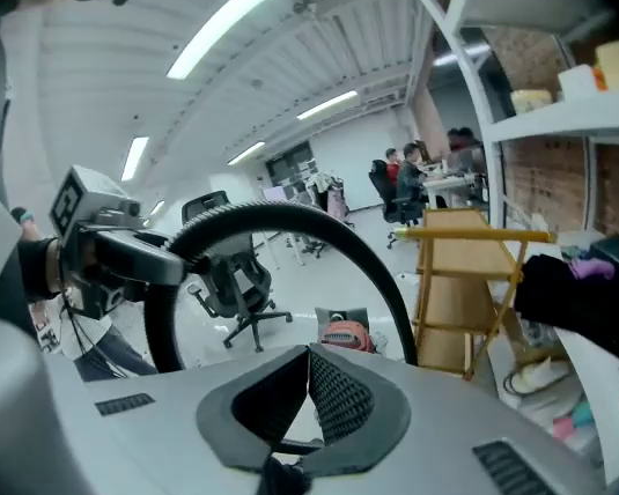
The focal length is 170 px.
So how far is the point at column 334, row 275 from the spot at column 344, row 335? [centimetres] Use a full sentence.
=> Measured in 3D, the distance from the point at column 334, row 275 to the spot at column 344, row 335 is 143 centimetres.
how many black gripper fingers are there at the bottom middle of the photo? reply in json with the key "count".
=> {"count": 2}
camera distance: the point at column 370, row 146 less than the point at column 290, row 110? Answer yes or no.
=> no
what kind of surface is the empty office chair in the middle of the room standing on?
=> on the pale, shiny floor
Say the depth of the spot at column 344, row 335. [centimetres] Use a full sentence.
=> The depth of the spot at column 344, row 335 is 59 centimetres.
Tell me the distance from the camera to the point at column 334, row 275. [centimetres] Use a full sentence.
=> From the lens, the point at column 334, row 275 is about 202 centimetres away.
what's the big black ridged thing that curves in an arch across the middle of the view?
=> it looks like a black corrugated hose.
